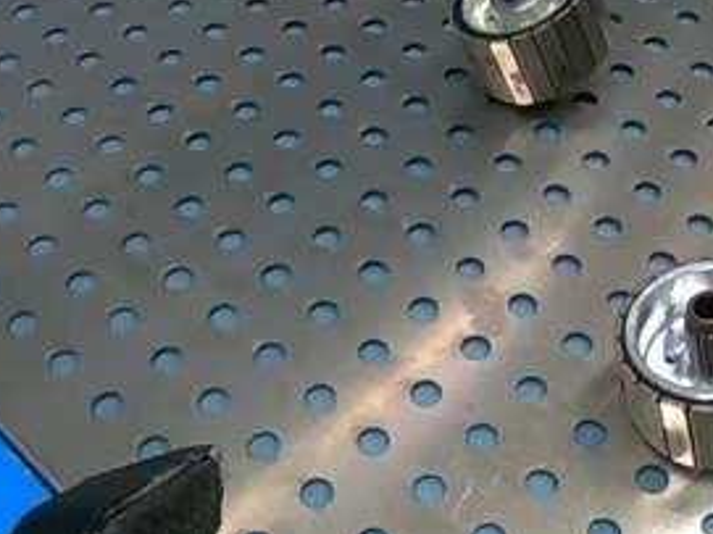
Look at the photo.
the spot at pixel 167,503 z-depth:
0.091m
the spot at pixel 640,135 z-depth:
0.268m
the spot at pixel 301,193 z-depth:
0.263m
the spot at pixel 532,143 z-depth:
0.267m
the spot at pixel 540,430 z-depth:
0.206m
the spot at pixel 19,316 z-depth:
0.246m
